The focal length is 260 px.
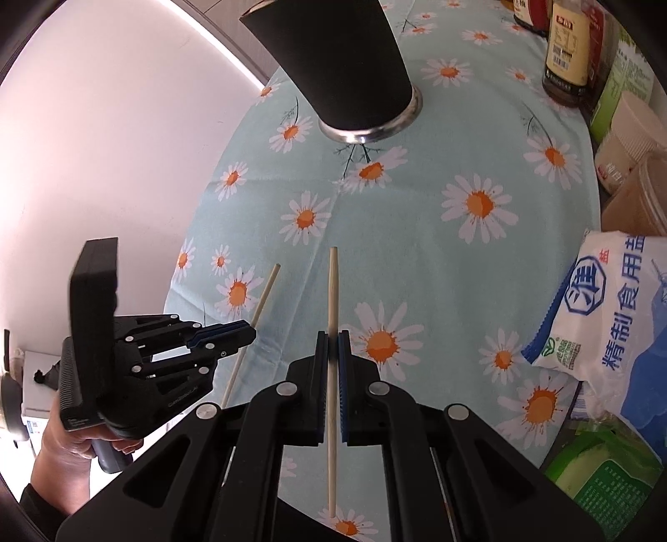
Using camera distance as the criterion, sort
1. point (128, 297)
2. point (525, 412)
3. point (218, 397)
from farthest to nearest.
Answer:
point (128, 297) → point (218, 397) → point (525, 412)

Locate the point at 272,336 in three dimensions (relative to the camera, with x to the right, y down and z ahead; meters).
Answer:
(-0.053, 0.055, 0.226)

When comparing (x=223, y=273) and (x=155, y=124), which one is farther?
(x=155, y=124)

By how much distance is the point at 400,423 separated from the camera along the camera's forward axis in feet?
0.20

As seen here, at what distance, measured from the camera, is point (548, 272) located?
13.5 cm

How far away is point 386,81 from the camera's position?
6.65 inches

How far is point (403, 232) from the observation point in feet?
0.63

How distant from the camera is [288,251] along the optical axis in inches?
9.36

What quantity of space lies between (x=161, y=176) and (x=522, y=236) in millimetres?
1518

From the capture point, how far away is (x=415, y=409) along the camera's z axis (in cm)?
6.8

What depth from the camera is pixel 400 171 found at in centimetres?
20.4

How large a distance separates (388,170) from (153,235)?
56.10 inches

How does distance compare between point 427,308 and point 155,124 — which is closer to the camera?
point 427,308

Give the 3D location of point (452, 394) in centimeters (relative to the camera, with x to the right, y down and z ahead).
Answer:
(8.5, 8.2, 15.1)

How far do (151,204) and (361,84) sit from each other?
1.39 metres

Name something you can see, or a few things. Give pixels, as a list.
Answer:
- green packet (604, 479)
- white wall (104, 146)

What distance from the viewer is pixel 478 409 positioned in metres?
0.14

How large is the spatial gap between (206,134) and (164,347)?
4.935 ft
